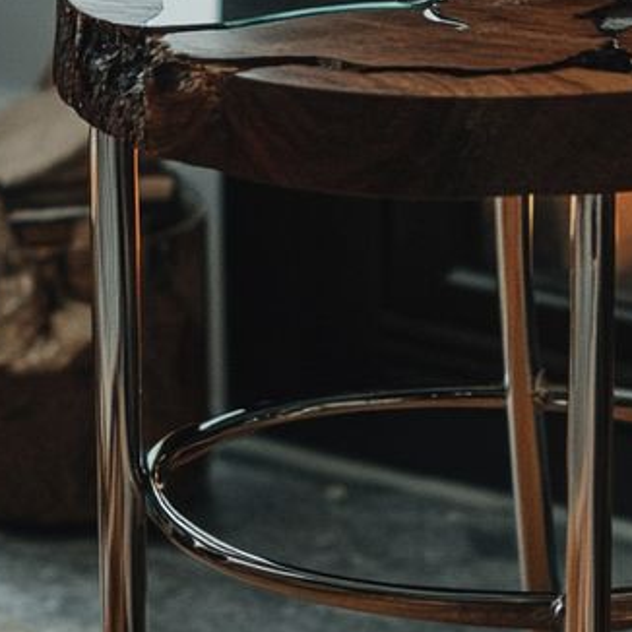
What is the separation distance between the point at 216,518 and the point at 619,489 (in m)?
0.31

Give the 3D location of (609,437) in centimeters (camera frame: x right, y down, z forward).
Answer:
(12, 5, 188)

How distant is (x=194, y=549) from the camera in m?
2.05

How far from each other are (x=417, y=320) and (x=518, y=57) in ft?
5.66

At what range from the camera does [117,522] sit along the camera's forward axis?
2086 millimetres

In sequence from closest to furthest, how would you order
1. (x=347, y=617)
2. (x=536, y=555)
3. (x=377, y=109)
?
(x=377, y=109) < (x=536, y=555) < (x=347, y=617)

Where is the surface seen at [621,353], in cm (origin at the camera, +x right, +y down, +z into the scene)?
(23, 3, 344)

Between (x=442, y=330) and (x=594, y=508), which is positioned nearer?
(x=594, y=508)

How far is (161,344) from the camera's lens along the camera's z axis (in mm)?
3444

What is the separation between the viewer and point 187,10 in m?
1.94

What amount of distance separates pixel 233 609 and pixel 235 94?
152 centimetres

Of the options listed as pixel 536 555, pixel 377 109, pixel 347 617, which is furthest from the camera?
pixel 347 617

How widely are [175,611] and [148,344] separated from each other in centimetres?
23

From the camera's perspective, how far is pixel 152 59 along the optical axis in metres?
1.86

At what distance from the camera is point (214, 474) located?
3.68 m

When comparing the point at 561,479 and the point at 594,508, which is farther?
the point at 561,479

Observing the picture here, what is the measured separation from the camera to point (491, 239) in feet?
11.5

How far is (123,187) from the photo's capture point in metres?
2.02

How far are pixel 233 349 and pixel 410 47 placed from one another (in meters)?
1.86

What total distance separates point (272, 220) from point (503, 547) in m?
0.35

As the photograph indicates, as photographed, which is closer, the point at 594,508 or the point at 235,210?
the point at 594,508

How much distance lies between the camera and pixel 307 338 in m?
3.66

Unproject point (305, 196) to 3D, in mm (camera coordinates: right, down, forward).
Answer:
(-8, -93, 3578)
